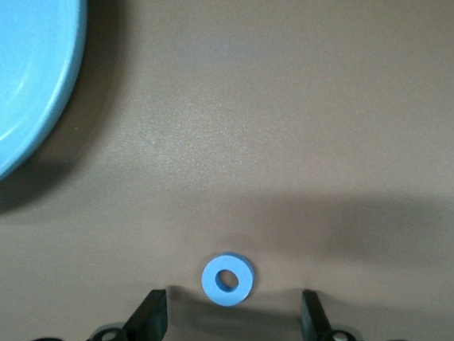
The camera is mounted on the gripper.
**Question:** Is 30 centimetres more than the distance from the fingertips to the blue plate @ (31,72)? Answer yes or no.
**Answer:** Yes.

